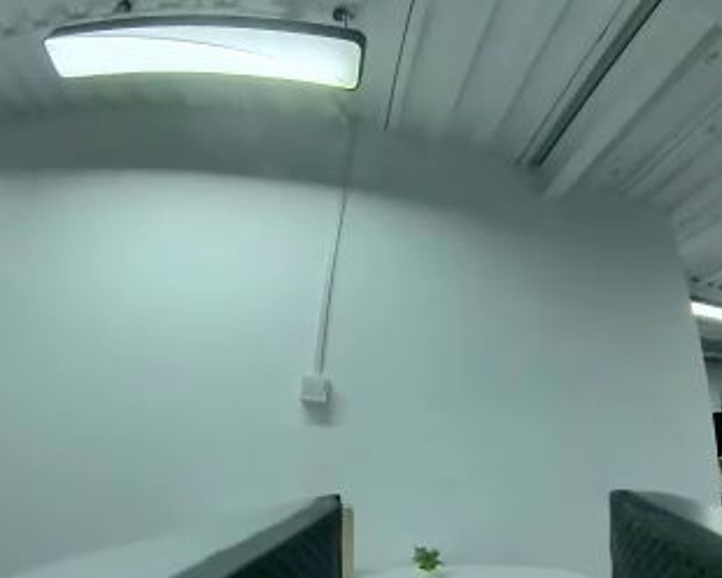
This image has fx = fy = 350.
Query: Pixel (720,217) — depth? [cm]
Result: About 158 cm
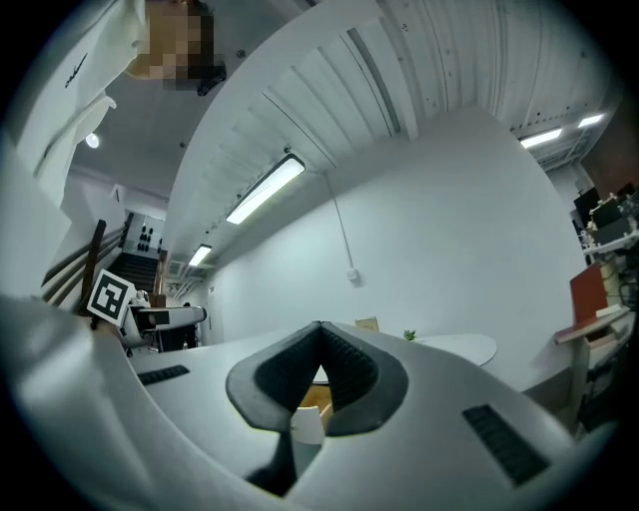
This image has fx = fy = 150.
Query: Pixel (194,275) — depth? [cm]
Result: About 383 cm
